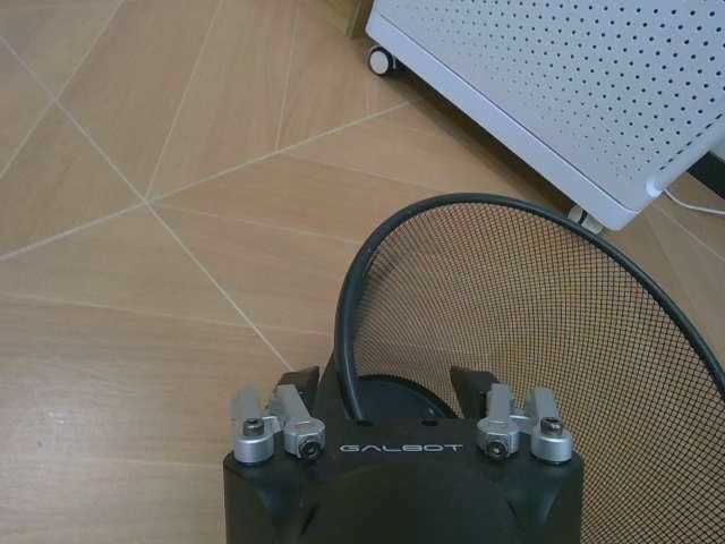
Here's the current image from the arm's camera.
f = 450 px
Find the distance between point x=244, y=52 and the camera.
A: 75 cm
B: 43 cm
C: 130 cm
A: 75 cm
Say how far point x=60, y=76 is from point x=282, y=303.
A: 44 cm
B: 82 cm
A: 44 cm
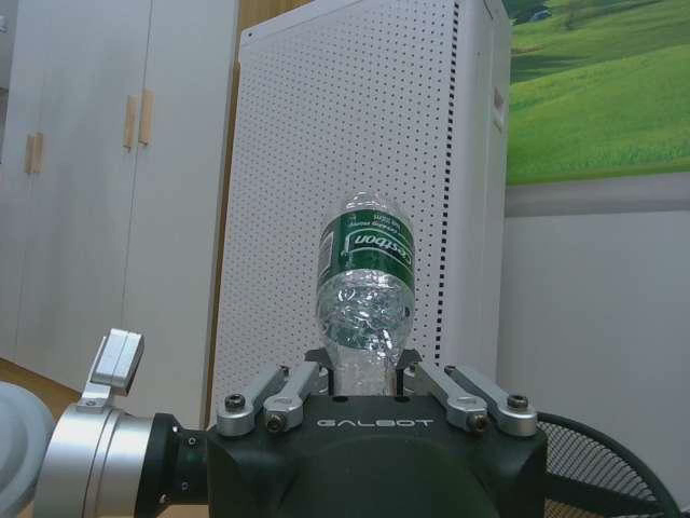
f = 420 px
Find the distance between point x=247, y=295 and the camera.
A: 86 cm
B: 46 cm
A: 86 cm
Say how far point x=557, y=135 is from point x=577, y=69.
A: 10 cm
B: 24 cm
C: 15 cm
C: 15 cm
